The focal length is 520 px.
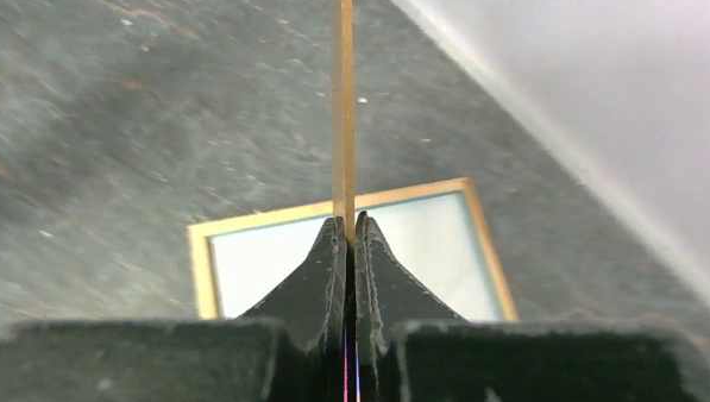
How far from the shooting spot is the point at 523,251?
63.5 cm

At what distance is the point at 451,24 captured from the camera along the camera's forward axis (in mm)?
718

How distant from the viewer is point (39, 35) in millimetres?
628

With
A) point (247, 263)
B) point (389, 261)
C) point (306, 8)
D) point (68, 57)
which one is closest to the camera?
point (389, 261)

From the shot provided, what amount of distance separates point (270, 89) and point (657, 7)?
0.443 m

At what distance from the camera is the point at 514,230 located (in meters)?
0.643

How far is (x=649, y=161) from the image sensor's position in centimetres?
61.2

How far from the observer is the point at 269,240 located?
1.920ft

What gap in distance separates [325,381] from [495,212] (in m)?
0.625

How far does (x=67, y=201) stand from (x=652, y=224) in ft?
2.334

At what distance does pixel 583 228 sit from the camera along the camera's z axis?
2.164 ft

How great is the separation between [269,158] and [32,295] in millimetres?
287

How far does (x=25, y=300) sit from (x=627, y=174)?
2.323ft

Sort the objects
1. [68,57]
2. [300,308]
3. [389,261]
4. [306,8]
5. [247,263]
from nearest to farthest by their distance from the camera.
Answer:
[300,308] → [389,261] → [247,263] → [68,57] → [306,8]

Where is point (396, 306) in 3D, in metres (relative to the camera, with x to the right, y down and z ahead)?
(0.007, 0.017, 0.083)

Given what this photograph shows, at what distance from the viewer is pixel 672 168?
595 mm

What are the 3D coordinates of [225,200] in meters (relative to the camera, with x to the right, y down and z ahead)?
(-0.150, -0.001, 0.599)

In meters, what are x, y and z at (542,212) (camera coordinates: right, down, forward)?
(0.241, 0.014, 0.658)

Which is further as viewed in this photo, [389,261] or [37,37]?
[37,37]

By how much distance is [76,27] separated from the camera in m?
0.640

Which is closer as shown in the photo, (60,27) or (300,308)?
(300,308)

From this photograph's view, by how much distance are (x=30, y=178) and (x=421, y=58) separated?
0.507 m

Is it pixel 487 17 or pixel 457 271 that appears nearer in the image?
pixel 457 271
